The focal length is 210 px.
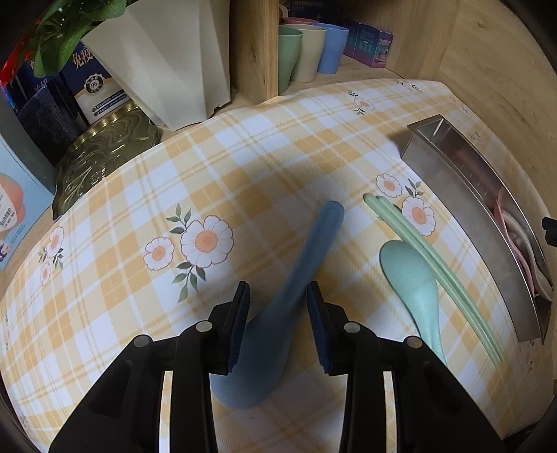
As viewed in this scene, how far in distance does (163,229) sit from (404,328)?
190mm

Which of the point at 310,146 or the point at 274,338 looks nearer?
the point at 274,338

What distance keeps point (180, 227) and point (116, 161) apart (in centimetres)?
18.8

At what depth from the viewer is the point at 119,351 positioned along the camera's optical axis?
0.104 metres

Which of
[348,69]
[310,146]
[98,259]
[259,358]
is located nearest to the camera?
[259,358]

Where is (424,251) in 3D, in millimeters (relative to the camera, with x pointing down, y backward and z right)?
(15, -139, 116)

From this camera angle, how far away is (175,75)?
0.159m

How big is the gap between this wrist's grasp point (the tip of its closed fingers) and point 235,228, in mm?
50

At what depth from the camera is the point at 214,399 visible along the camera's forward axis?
0.098 meters

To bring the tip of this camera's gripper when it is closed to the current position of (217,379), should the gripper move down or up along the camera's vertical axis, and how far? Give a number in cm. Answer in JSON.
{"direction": "down", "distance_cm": 5.1}

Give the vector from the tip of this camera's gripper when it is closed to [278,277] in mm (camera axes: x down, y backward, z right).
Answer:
(-6, -3, 1)

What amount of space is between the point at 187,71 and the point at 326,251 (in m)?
0.219

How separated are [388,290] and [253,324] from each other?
9.2cm

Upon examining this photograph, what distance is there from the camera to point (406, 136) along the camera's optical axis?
0.207 m

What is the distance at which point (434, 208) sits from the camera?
161 millimetres

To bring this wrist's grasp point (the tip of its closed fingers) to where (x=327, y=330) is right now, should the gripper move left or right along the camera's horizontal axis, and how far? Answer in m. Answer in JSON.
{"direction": "right", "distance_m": 0.020}

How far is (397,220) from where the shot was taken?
5.82 inches

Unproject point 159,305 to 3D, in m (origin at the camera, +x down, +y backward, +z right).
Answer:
(0.049, -0.123, -0.079)

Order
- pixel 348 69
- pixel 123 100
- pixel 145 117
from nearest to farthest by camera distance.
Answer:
pixel 145 117
pixel 123 100
pixel 348 69

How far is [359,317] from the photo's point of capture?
122 mm

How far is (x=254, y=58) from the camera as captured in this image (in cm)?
18.9

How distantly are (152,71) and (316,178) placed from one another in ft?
0.642

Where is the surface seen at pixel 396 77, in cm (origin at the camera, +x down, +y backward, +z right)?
(-38.2, -36.4, 29.6)

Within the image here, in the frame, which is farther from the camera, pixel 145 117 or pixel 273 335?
pixel 145 117

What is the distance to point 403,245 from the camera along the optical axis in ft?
0.441

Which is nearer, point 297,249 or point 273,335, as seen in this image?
point 273,335

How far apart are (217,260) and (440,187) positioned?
20.5 centimetres
